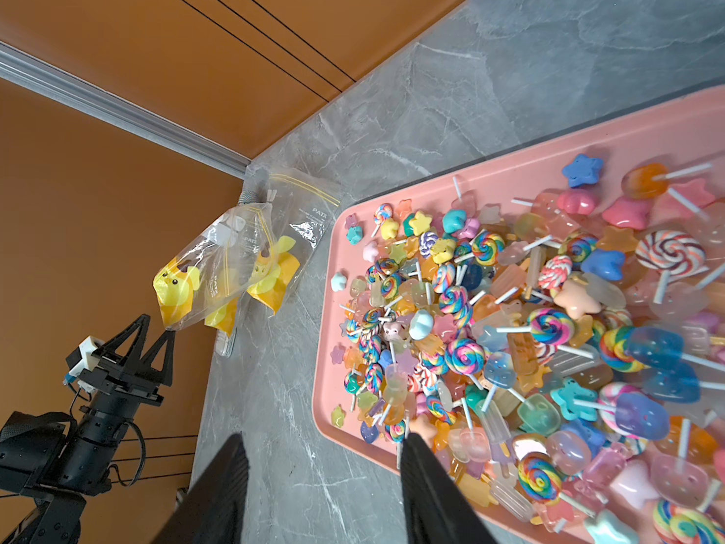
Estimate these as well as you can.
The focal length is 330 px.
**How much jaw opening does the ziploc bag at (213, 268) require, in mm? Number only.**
111

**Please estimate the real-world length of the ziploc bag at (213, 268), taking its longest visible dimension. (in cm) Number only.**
21.3

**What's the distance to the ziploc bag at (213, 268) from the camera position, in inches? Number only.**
20.7

